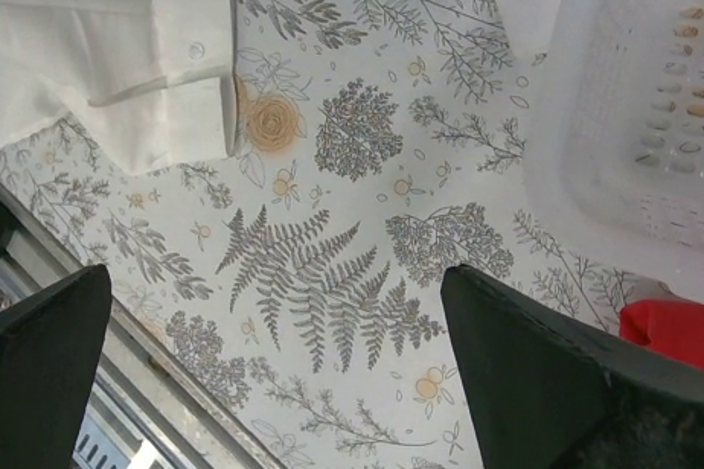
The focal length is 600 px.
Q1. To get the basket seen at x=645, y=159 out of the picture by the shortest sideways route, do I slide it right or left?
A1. Right.

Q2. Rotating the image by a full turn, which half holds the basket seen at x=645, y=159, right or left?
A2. Right.

